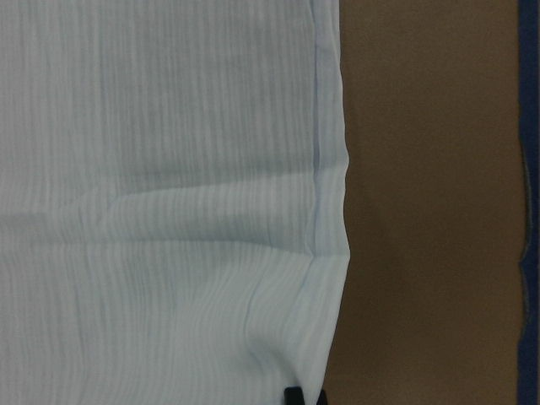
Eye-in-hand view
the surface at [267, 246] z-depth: 21 cm
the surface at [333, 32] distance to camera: 20 cm
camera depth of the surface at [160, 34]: 21 cm
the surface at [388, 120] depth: 20 cm
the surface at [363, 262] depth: 20 cm
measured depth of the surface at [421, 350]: 20 cm
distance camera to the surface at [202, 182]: 21 cm
